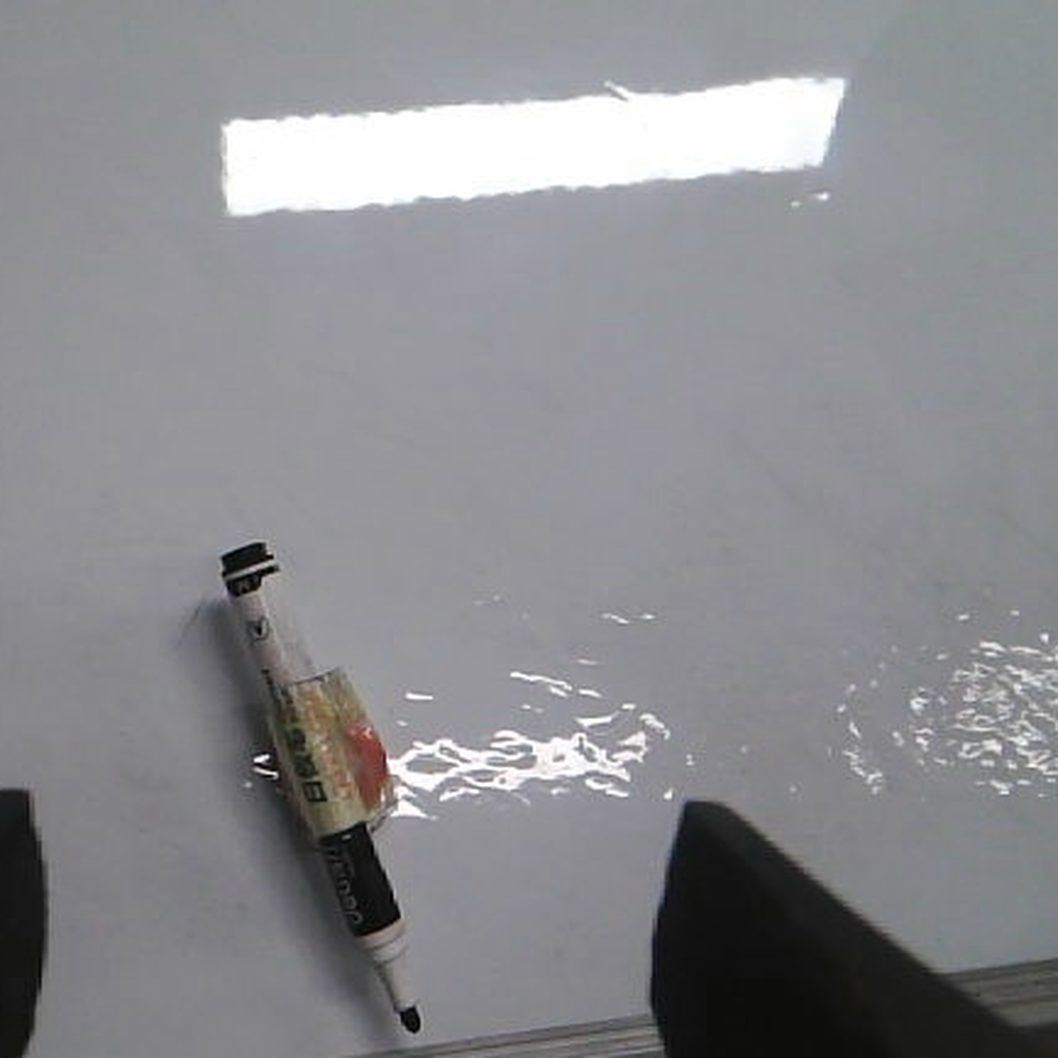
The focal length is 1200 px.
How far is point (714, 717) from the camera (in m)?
0.363
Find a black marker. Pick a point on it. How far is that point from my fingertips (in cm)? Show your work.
Where the fingertips would meet: pixel (351, 880), depth ≈ 11.6 cm
Black marker: pixel (301, 695), depth ≈ 31.9 cm
Ahead = object depth − fingertip depth = 31.9 − 11.6 = 20.3 cm
Right of the fingertips ≈ -1.4 cm
Down from the fingertips ≈ 0.9 cm
Total distance = √(ahead² + right² + down²) = √(20.3² + (-1.4)² + 0.9²) = 20.4 cm
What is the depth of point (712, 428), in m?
0.375
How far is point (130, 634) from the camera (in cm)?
34.3
